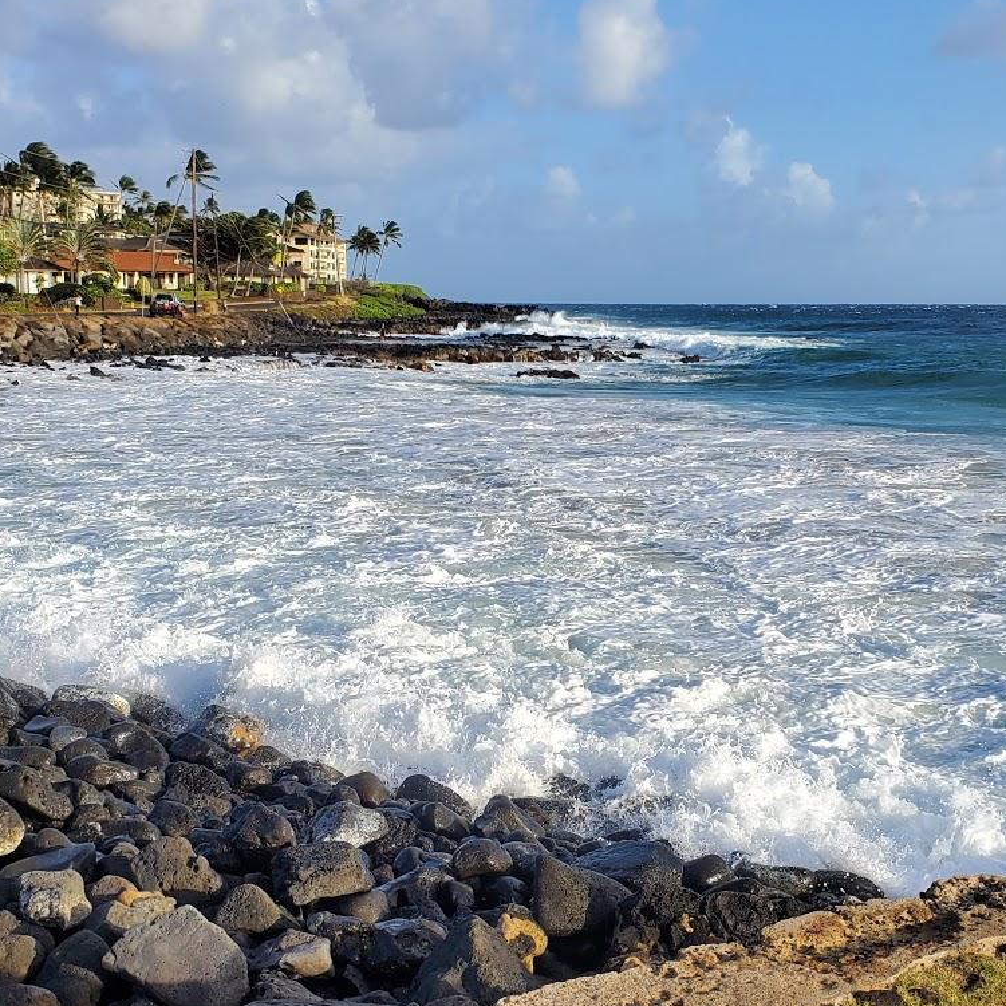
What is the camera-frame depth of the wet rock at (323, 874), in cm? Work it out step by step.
Opposite edges: (273, 888), (369, 862)
Real size across the line of sight: about 38.6 cm
Size in the image = sqrt((369 - 273)^2 + (888 - 862)^2) = 99 px
Focal length: about 1390 px
Distance = focal length * real size / size in the image = 1390 * 38.6 / 99 = 542.0 cm
